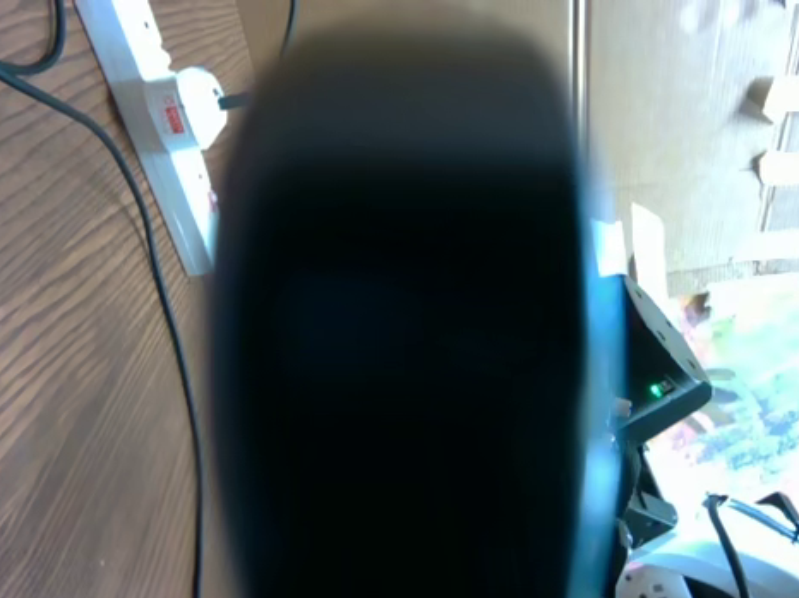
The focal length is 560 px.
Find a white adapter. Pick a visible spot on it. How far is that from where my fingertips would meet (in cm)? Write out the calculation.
Where the fingertips would meet: pixel (419, 506), depth ≈ 9.5 cm
White adapter: pixel (174, 117), depth ≈ 36.1 cm
Forward = object depth − fingertip depth = 36.1 − 9.5 = 26.6 cm
Right of the fingertips ≈ -16.2 cm
Down from the fingertips ≈ -15.9 cm
Distance = √(forward² + right² + down²) = √(26.6² + (-16.2)² + (-15.9)²) = 35.0 cm
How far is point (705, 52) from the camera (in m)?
0.78
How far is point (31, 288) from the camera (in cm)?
26.7
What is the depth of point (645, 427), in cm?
25.4
